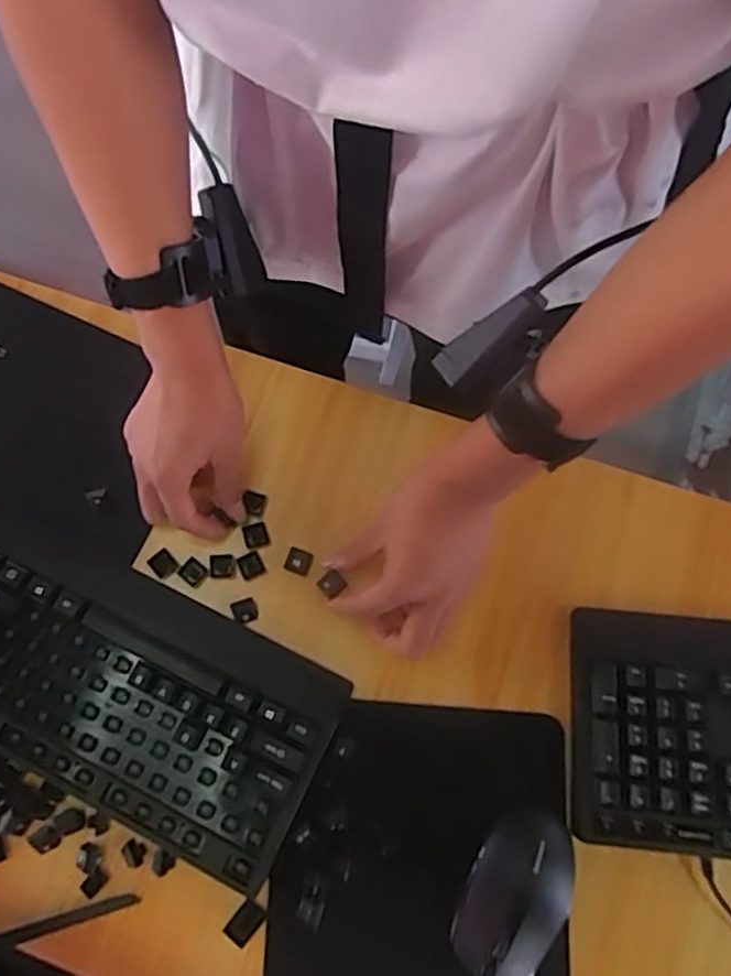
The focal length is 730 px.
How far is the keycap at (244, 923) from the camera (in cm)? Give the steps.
Edge pixels: (260, 904), (231, 941)
True size ≈ 3.2 cm
Apparent size = √((260 − 231)² + (941 − 904)²) = 47 px
Depth = focal length × true size ÷ apparent size = 730 × 3.2 ÷ 47 = 49.7 cm
